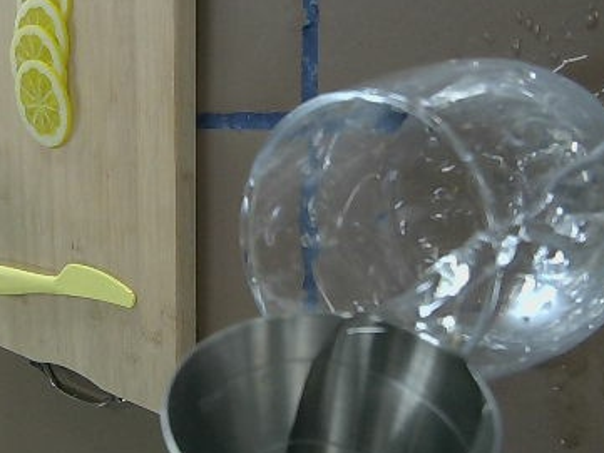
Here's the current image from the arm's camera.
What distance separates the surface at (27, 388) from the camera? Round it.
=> I'd estimate 62 cm.
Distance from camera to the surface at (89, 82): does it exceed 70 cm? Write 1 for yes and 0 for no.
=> 0
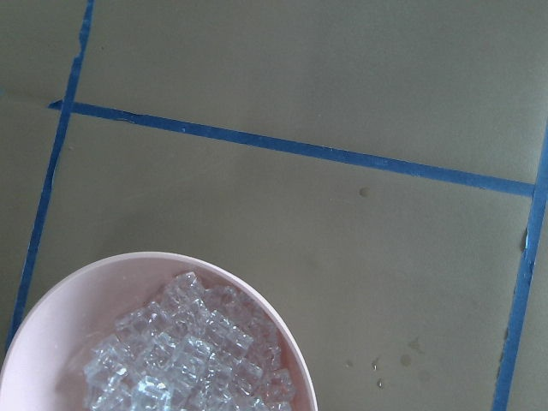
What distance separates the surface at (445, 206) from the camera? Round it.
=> I'd estimate 31 cm.
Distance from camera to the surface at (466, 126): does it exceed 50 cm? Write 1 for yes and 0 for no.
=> 0
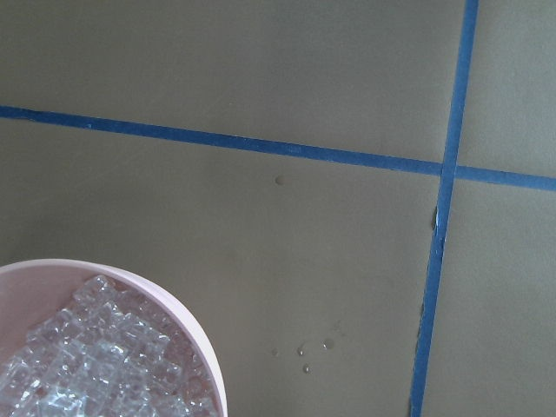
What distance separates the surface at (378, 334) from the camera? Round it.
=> I'd estimate 31 cm.
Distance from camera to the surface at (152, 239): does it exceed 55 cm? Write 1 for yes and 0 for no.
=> 0
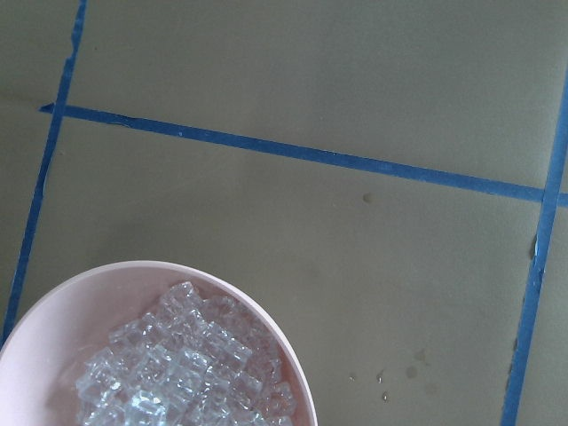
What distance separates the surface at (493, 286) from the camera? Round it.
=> I'd estimate 30 cm.
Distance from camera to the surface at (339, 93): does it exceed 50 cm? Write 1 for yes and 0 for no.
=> 0
